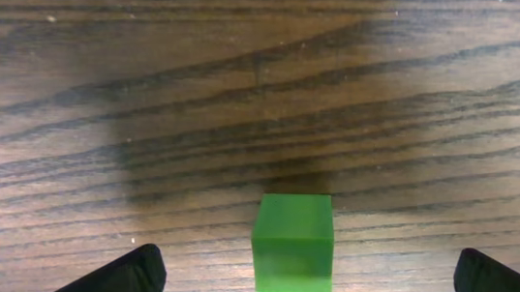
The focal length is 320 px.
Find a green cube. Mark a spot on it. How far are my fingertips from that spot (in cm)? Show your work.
Where the fingertips would meet: pixel (308, 264), depth ~ 9.9 cm
Green cube: pixel (292, 239), depth ~ 9.5 cm
Forward = object depth - fingertip depth = 9.5 - 9.9 = -0.4 cm
Right of the fingertips ~ -0.5 cm
Down from the fingertips ~ -0.9 cm
Straight-line distance = sqrt(forward**2 + right**2 + down**2) = sqrt((-0.4)**2 + (-0.5)**2 + (-0.9)**2) = 1.1 cm
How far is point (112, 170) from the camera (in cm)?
11.8
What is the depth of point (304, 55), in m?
0.100
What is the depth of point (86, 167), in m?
0.118
